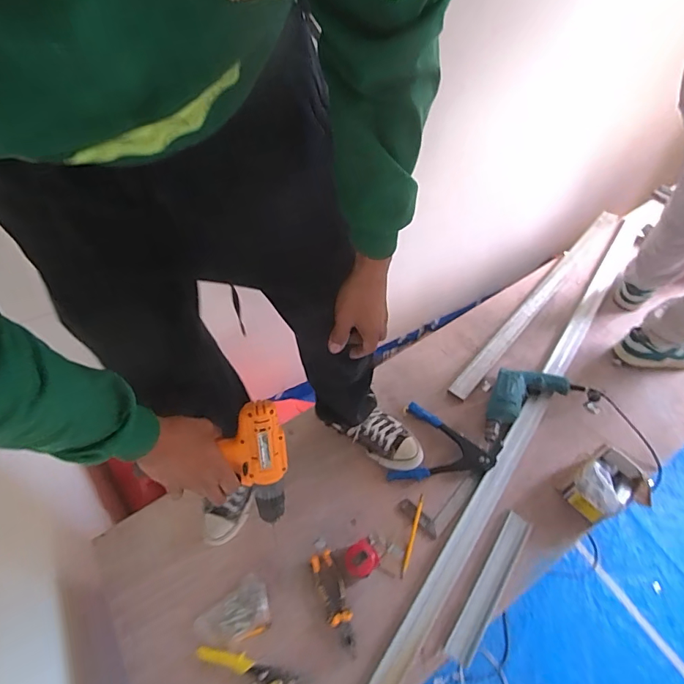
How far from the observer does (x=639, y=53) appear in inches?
58.93

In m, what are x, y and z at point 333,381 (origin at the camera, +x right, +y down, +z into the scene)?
(-0.015, 0.070, 0.754)

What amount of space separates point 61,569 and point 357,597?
27.39 inches

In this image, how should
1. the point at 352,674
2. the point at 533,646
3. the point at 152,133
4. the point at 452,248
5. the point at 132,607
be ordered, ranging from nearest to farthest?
the point at 152,133
the point at 352,674
the point at 132,607
the point at 533,646
the point at 452,248

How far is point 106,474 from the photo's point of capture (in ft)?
4.402

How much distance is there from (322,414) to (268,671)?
19.38 inches

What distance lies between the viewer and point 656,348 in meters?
1.066

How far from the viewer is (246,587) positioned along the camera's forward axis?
34.40 inches

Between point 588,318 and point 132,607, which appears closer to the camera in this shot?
point 132,607

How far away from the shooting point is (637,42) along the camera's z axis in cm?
148.5

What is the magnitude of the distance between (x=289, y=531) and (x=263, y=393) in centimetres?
31.9

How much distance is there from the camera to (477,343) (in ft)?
3.963

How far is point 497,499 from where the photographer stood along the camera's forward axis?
0.951 metres

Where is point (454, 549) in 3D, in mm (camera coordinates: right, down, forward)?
(235, 434, 893)

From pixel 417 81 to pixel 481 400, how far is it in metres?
0.865

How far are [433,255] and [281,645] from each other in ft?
5.574

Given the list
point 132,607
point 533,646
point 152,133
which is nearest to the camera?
point 152,133

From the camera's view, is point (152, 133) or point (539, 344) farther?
point (539, 344)

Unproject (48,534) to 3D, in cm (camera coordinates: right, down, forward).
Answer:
(-67.7, 44.3, 98.6)

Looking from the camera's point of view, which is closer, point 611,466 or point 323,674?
point 323,674

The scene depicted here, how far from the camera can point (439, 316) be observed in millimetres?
2019

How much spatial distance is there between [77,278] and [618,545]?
1.739 m

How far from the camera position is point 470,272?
198.0 cm
